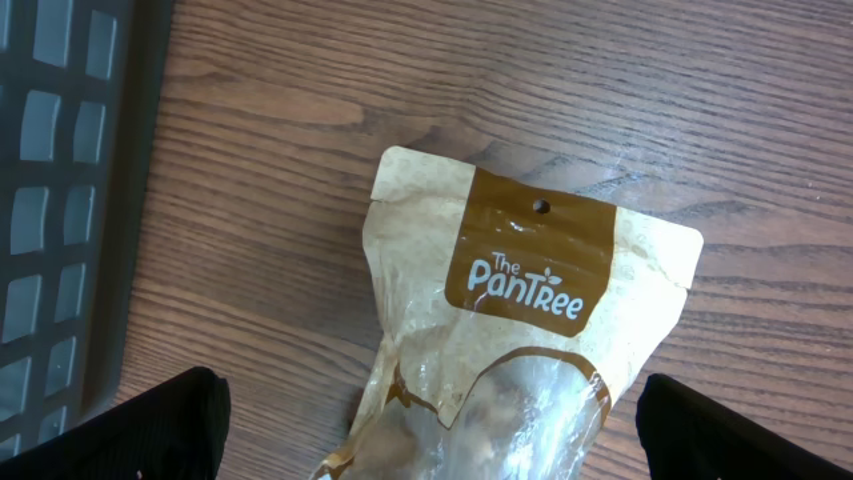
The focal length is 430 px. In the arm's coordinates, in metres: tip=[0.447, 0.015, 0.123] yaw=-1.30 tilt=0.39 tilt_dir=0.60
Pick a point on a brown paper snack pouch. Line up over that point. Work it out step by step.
Brown paper snack pouch: pixel (531, 278)
Going straight down, the gripper lands at: (454, 302)
Offset right in the image ≈ 0.032 m
Offset up in the image ≈ 0.010 m
Image right, in the arm's axes = (cos(yaw), sin(yaw)) = (cos(-1.30), sin(-1.30)) = (0.267, -0.964)
Image up, in the arm's axes = (-sin(yaw), cos(yaw)) = (0.964, 0.267)
Move = offset right × image right + offset up × image up = 0.032 × (0.267, -0.964) + 0.010 × (0.964, 0.267) = (0.018, -0.028) m
Goal = tip + move = (0.447, 0.015) + (0.018, -0.028) = (0.465, -0.013) m
Length of the move = √(0.018² + (-0.028)²) = 0.033 m
Lined up before the move (within 0.02 m)? 0.033 ≥ 0.02, so no
